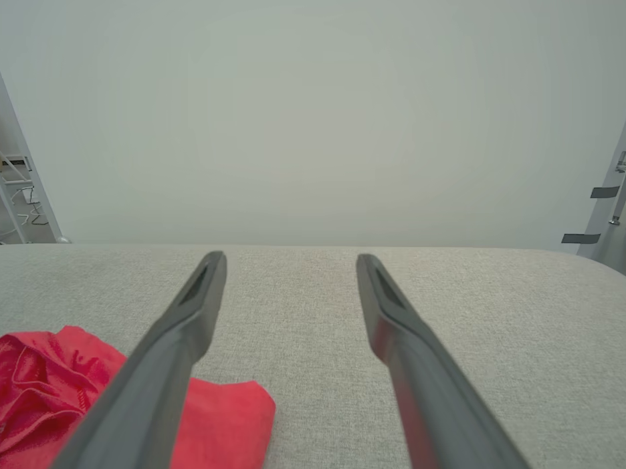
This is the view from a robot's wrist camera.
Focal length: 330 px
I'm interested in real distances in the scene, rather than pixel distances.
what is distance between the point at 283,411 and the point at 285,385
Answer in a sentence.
distance from the point at 283,411 to the point at 285,385 is roughly 0.9 inches
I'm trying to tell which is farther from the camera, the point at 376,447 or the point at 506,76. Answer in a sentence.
For the point at 376,447 versus the point at 506,76, the deeper object is the point at 506,76.
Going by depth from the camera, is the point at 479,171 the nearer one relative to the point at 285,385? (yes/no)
no
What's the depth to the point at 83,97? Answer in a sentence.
The point at 83,97 sits 24.4 inches from the camera.
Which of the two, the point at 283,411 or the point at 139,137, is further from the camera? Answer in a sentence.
Ranking the point at 283,411 and the point at 139,137 by depth, the farther comes out as the point at 139,137.
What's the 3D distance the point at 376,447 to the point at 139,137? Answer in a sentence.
From the point at 376,447 to the point at 139,137 it is 26.8 inches.
